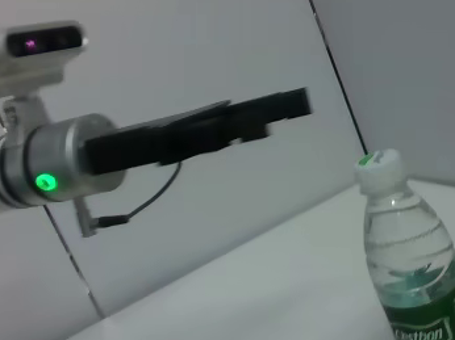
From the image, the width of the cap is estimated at 3 cm.
